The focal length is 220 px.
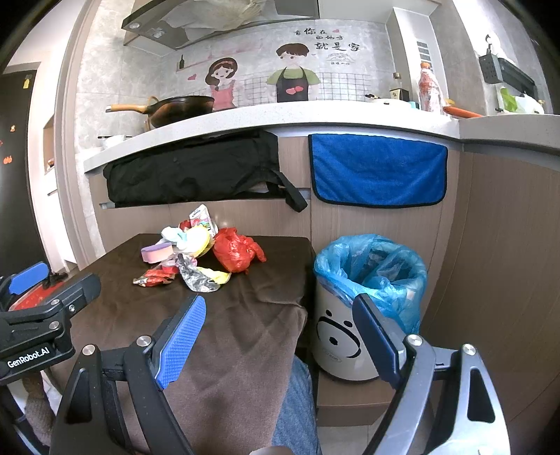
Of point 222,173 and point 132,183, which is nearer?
point 222,173

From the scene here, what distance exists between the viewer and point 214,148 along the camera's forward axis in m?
0.511

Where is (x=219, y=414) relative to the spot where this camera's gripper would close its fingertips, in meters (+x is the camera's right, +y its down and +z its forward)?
(-0.059, 0.136, 0.023)

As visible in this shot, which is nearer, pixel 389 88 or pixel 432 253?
pixel 432 253

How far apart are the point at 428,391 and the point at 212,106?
3.441 feet

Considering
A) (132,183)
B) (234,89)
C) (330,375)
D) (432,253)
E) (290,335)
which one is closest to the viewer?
(290,335)

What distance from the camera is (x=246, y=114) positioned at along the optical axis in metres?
0.448

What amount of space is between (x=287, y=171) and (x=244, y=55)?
906 mm

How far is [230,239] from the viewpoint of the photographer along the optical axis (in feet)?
1.260

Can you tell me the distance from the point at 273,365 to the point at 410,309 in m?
0.256

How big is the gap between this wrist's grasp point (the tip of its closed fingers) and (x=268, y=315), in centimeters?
18.3

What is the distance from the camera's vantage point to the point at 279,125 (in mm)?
464

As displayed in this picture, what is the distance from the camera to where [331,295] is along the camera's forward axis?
0.361 meters

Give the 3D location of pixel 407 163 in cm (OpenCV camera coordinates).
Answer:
(30.5, -17.3, 42.4)

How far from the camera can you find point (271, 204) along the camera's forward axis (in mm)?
548

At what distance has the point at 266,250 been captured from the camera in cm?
49.7

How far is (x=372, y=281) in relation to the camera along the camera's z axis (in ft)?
1.128

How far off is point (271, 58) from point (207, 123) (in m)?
0.740

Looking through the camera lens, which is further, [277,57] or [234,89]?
[234,89]

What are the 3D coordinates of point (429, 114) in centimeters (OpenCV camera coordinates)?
(35.6, -28.9, 35.5)

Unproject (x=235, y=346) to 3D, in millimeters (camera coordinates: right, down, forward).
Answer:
(-54, 136, 240)

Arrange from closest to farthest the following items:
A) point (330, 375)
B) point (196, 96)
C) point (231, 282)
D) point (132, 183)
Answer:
point (231, 282) < point (330, 375) < point (132, 183) < point (196, 96)

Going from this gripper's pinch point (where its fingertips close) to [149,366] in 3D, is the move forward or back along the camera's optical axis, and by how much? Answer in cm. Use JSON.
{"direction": "back", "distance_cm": 7.2}

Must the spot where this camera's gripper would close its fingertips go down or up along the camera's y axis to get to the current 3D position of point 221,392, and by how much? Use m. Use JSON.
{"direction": "down", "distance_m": 0.126}

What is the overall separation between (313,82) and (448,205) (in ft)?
2.740

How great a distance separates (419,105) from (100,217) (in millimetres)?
1398

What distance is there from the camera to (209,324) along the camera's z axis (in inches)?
10.94
